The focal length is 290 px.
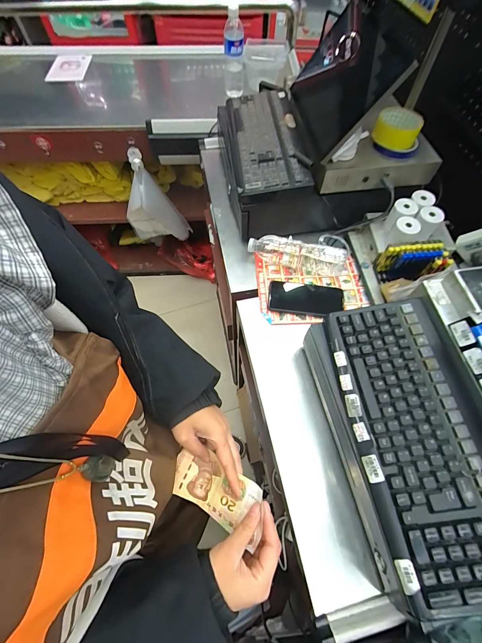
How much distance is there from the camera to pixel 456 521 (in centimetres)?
34.6

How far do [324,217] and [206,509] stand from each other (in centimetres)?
63.8

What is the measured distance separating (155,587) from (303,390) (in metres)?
0.371

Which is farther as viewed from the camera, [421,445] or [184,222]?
[184,222]

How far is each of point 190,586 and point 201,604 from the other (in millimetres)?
17

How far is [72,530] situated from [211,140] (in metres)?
0.992

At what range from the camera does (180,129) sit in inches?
37.35

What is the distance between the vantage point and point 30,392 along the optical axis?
0.195 m

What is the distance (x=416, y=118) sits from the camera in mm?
576

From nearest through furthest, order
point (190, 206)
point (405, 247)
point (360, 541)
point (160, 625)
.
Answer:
point (160, 625), point (360, 541), point (405, 247), point (190, 206)

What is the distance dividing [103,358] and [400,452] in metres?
0.386

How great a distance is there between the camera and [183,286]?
168.8cm

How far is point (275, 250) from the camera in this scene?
661 mm

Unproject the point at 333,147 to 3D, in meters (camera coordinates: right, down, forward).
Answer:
(0.173, -0.324, 0.533)

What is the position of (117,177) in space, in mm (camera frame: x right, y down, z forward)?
(-539, -630, 1256)

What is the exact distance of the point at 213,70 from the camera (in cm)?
205.2

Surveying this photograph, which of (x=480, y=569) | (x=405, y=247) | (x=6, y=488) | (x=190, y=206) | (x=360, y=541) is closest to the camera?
(x=6, y=488)

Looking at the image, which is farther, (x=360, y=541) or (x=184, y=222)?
(x=184, y=222)

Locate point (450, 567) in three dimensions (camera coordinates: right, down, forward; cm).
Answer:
(23.9, 28.1, 32.8)

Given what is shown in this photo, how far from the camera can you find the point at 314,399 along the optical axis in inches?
21.83

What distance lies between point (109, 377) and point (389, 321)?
1.357 ft

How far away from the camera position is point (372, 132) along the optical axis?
0.603 metres

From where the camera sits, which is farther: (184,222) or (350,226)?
(184,222)
